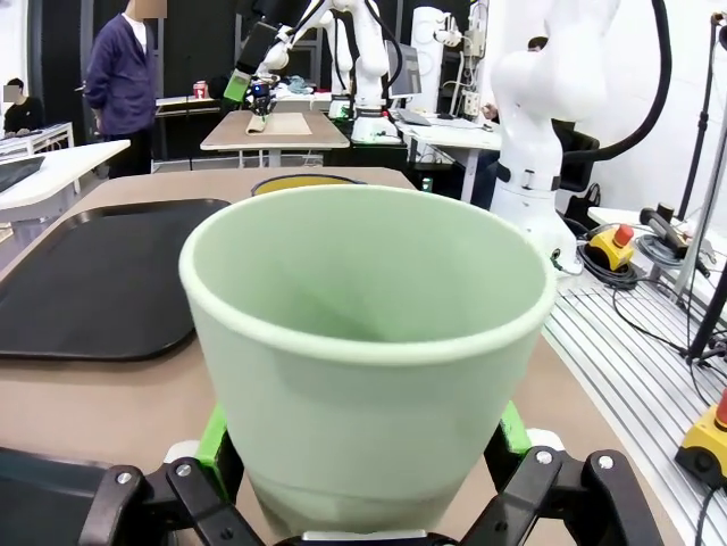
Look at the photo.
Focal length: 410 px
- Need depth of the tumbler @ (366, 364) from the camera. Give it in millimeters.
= 59
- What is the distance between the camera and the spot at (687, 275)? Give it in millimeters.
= 659
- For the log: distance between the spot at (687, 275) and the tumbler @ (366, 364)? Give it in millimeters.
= 901
